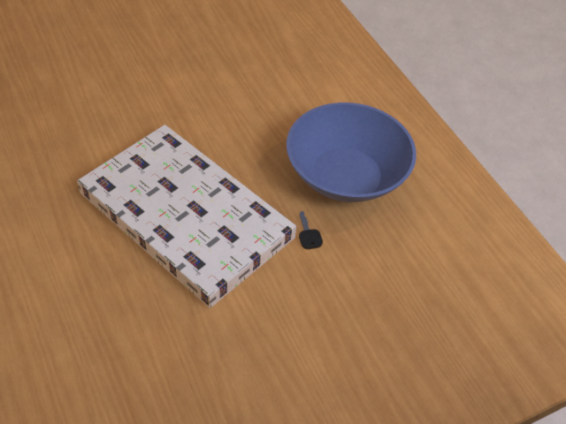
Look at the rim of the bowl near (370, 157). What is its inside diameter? 150 mm
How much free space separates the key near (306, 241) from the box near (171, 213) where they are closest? 5 mm
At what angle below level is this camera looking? 51°
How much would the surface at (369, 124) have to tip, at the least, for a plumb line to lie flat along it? 33°
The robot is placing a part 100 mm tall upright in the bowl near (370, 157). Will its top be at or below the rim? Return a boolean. false
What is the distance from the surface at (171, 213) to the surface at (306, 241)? 161 mm
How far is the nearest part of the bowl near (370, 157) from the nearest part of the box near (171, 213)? 49 mm
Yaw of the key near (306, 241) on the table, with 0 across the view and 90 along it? 77°
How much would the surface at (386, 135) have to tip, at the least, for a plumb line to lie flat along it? 33°
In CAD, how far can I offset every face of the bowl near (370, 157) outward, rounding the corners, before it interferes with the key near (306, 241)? 29 mm
